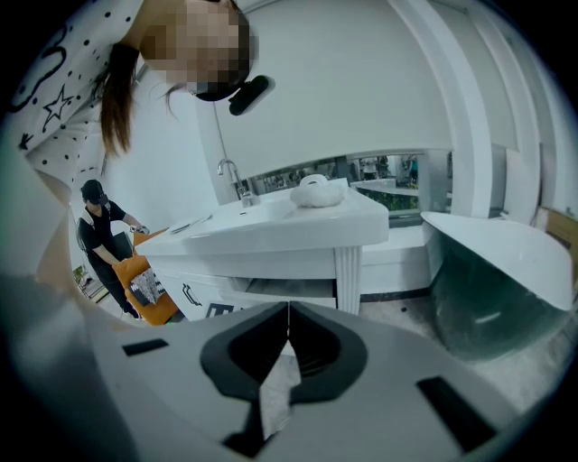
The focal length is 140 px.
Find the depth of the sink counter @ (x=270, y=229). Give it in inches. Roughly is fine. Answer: About 8 in
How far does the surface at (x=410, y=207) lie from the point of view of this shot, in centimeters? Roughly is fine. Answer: About 117 cm
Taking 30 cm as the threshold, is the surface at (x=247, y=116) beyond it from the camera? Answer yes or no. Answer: Yes
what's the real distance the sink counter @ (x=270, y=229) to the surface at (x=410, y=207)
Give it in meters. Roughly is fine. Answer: About 1.64 m
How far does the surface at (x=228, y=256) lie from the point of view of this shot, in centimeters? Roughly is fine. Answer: About 31 cm
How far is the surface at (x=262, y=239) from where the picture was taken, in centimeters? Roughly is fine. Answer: About 22 cm
